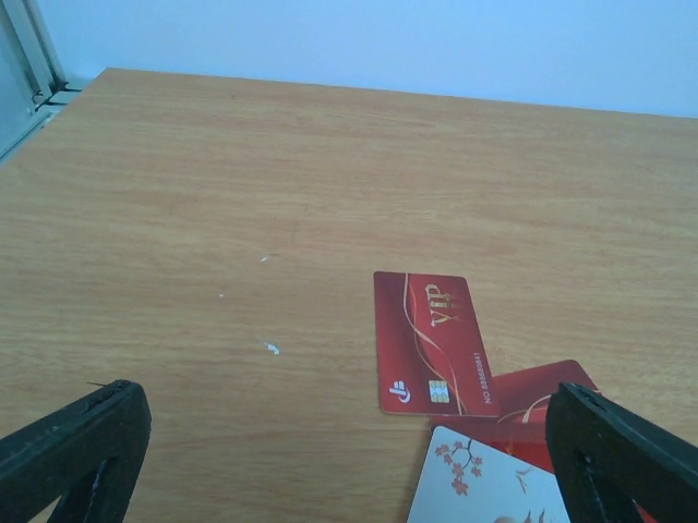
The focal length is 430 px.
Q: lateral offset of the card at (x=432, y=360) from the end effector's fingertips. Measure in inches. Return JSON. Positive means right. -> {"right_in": 1.6}
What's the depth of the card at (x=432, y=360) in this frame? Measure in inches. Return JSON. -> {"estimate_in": 8.2}
